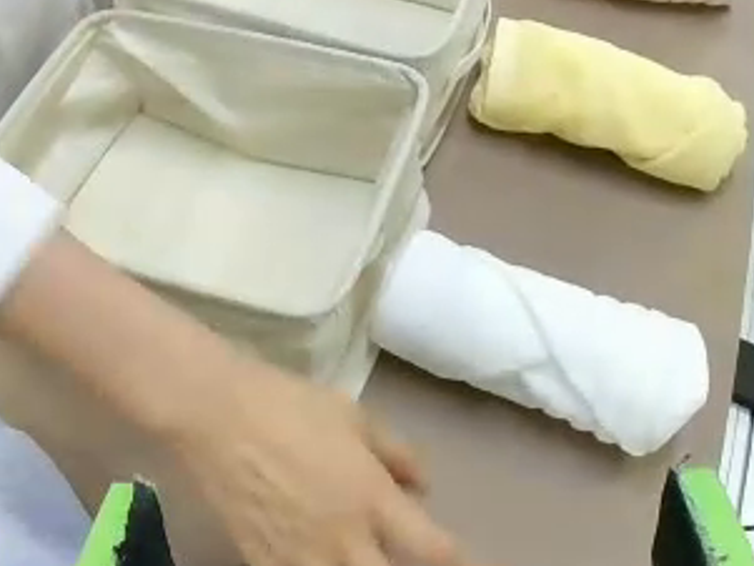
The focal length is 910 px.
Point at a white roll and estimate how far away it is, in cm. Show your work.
Pixel: (609, 366)
Endpoints: (386, 277), (699, 404)
Apparent size = sqrt((699 - 386)**2 + (404 - 277)**2) = 338 px
Real size ~ 22.2 cm
Distance = focal length * real size / apparent size = 910 * 22.2 / 338 = 59.8 cm
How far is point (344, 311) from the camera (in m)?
0.55
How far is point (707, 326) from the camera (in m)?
0.68
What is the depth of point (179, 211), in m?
0.69
